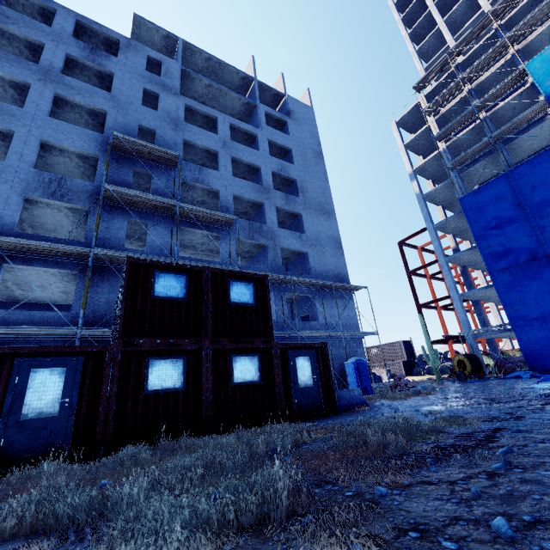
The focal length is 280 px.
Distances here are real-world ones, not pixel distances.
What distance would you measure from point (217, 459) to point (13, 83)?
2508 cm

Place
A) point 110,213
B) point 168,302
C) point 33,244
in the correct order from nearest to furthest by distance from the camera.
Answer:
1. point 168,302
2. point 33,244
3. point 110,213

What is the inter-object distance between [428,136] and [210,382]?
3851cm

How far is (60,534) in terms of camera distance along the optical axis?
277 cm

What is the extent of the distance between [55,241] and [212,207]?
482 inches

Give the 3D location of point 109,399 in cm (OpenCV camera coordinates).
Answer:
(-415, 312, 690)

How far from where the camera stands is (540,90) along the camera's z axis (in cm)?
2200

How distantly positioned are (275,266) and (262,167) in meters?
9.94

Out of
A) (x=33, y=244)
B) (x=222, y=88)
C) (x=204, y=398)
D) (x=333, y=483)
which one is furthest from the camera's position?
(x=222, y=88)

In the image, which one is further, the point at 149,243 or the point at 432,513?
the point at 149,243

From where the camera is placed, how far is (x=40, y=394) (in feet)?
20.4

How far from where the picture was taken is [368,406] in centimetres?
1138

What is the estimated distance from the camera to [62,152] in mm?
17531

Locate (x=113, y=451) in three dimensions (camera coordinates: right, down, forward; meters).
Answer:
(-3.79, 4.16, 6.48)

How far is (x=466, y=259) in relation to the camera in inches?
1137

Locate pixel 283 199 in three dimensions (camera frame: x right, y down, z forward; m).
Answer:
(0.74, -6.82, 24.95)

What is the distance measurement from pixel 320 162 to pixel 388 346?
26.2m

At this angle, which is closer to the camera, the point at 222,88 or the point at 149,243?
the point at 149,243

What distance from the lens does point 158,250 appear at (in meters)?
17.2

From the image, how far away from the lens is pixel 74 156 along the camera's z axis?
58.8 feet

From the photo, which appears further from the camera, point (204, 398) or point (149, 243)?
point (149, 243)

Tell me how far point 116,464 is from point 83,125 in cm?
2366

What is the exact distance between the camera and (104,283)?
587 inches
